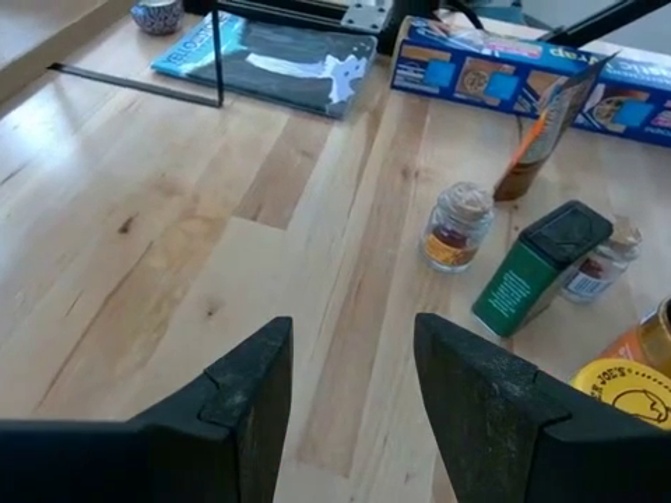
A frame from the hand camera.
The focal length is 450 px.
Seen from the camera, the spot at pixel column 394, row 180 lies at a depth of 40.7 cm.
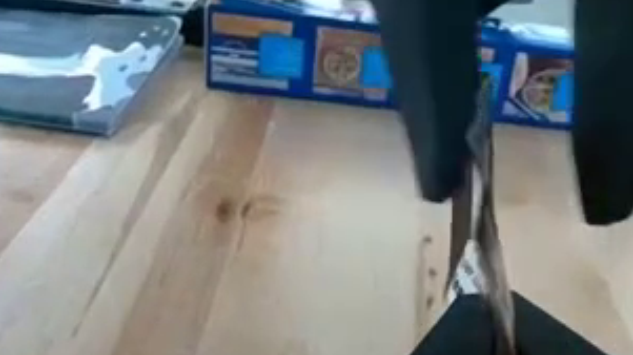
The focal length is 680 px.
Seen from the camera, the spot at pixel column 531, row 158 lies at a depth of 42.4 cm.
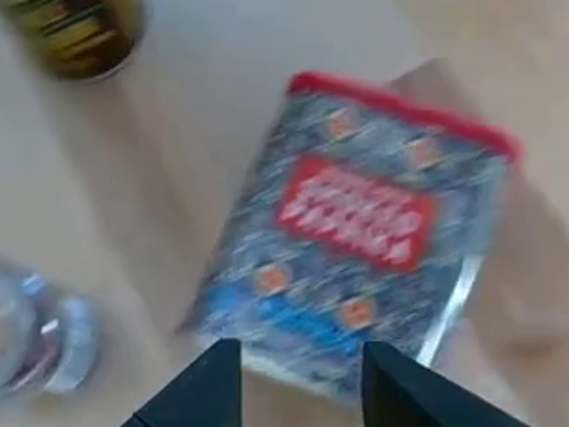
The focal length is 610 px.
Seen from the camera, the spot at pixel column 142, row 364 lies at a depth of 19.2 cm.
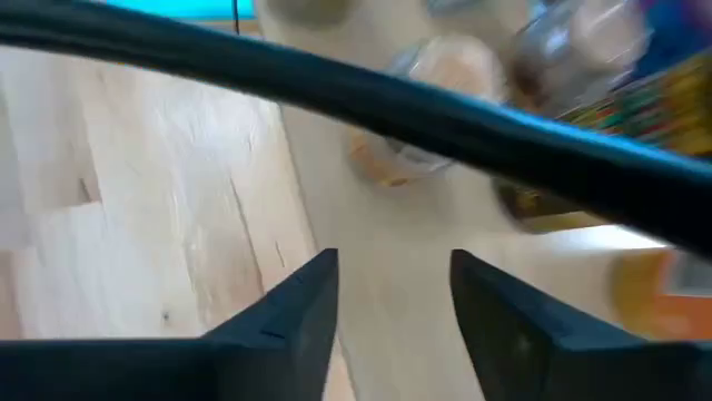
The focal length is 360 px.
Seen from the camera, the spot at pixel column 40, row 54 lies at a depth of 26.1 cm.
